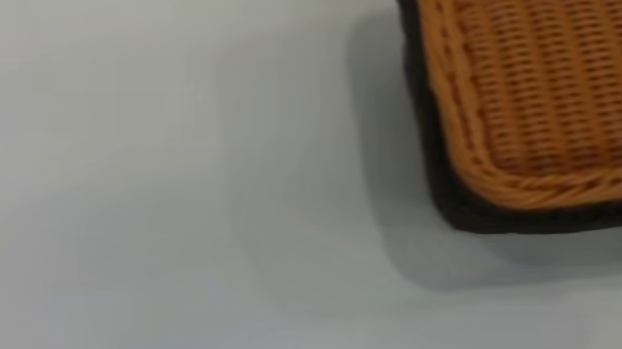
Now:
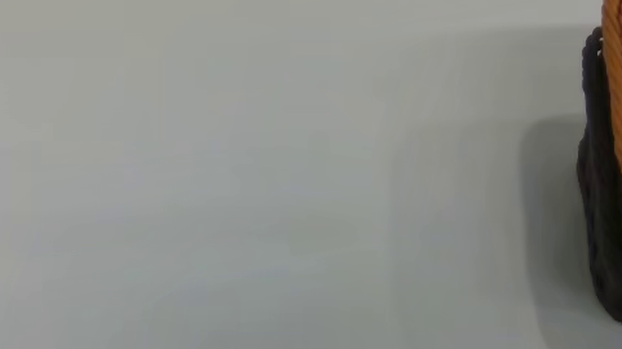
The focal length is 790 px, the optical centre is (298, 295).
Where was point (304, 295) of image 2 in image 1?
[143, 252]
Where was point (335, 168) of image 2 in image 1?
[154, 103]
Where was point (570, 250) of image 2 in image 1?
[406, 161]
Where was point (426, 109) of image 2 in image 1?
[241, 21]
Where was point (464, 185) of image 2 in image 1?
[293, 104]
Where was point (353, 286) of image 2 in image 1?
[193, 234]
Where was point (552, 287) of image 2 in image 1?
[393, 203]
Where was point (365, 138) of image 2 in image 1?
[181, 64]
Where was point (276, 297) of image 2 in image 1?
[113, 260]
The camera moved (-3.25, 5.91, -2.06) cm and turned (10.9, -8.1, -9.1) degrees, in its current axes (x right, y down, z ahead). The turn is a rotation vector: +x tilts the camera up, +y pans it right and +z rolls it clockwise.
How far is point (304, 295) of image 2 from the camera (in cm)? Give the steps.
Match in image 1: (143, 252)
Lens distortion: small
With the camera's turn undone = (143, 252) rotated by (-10.9, 8.1, 9.1) degrees = (253, 387)
Disparity in y = 387 - 295 = 92 px
Pixels from centre = 387 - 295 = 92 px
Depth = (focal length * move down - pixels from centre * move ahead) / disparity = (790 * 5.91 - 92 * (-2.06)) / 92 = (4668.9 - (-189.52)) / 92 = 4858.42 / 92 = 52.8 cm
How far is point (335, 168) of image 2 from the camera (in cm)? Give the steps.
Match in image 1: (154, 103)
Lens distortion: small
With the camera's turn undone = (154, 103) rotated by (-10.9, 8.1, 9.1) degrees = (289, 247)
Disparity in y = 247 - 168 = 79 px
Pixels from centre = 247 - 295 = -48 px
Depth = (focal length * move down - pixels from centre * move ahead) / disparity = (790 * 5.91 - (-48) * (-2.06)) / 79 = (4668.9 - 98.88) / 79 = 4570.02 / 79 = 57.8 cm
